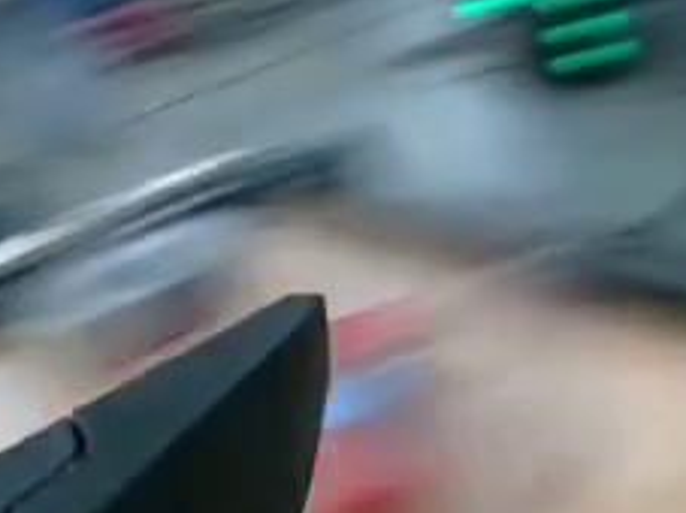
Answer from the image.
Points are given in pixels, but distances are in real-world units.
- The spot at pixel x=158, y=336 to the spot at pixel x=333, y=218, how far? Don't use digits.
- Sixteen centimetres
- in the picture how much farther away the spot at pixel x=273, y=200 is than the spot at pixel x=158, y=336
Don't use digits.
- Fifteen centimetres
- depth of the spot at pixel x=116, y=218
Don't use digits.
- Eighty centimetres
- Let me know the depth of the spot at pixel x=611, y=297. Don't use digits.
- Fifty centimetres
